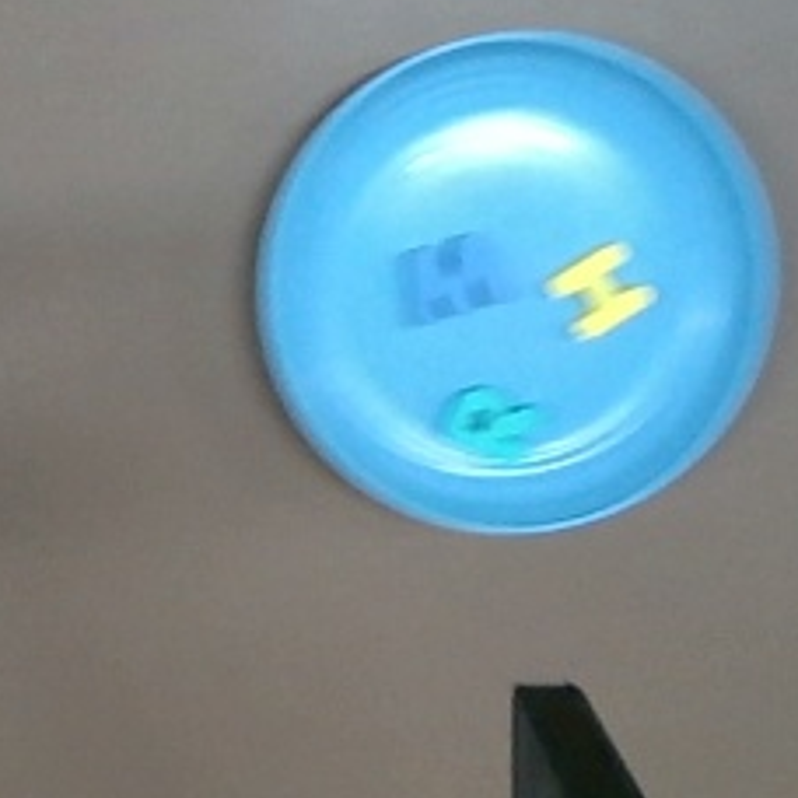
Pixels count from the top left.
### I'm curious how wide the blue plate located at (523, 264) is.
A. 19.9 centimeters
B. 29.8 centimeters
A

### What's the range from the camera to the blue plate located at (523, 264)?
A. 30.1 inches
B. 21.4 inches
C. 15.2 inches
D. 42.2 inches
B

